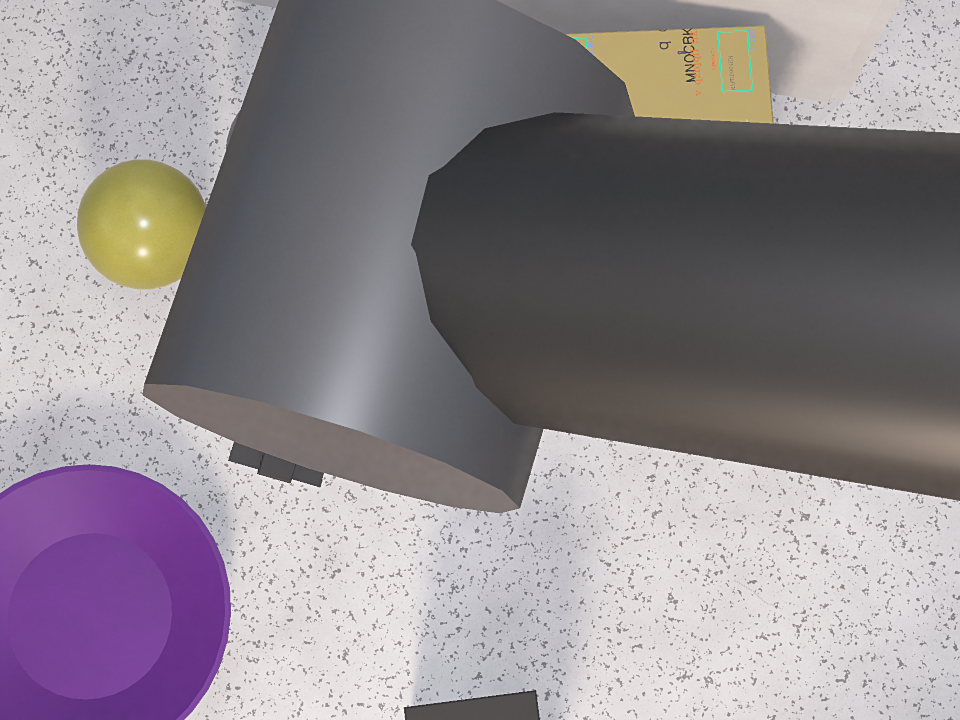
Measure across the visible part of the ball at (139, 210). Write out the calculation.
Actual size ≈ 6.4 cm
Opposite edges: (115, 282), (157, 162)
Size in pixels = sqrt((157 - 115)^2 + (282 - 162)^2) = 127 px
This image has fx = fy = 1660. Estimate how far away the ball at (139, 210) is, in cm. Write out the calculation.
Distance from the camera = focal length * actual size / size in pixels = 1660 * 6.4 / 127 = 83.7 cm
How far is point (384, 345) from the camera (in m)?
0.411
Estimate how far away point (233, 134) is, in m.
0.453
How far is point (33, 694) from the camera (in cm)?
82.7
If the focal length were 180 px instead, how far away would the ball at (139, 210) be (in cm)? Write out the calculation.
Distance from the camera = focal length * actual size / size in pixels = 180 * 6.4 / 127 = 9.1 cm
